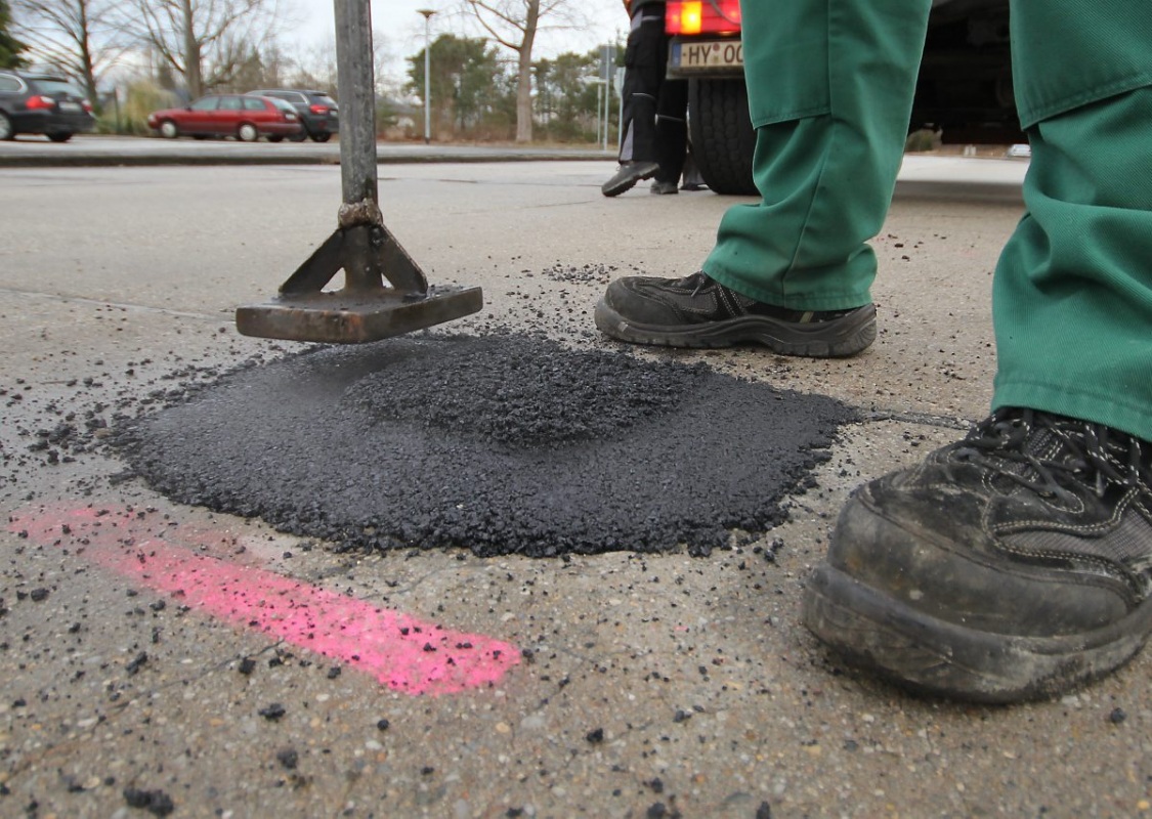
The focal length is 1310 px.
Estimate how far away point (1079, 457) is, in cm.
86.8
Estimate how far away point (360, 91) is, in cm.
126.8
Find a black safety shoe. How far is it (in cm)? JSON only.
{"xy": [726, 319], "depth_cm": 134.6}
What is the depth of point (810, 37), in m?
1.177
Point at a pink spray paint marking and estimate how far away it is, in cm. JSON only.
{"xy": [279, 605], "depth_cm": 88.7}
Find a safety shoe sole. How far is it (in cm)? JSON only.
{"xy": [753, 331], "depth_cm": 134.7}
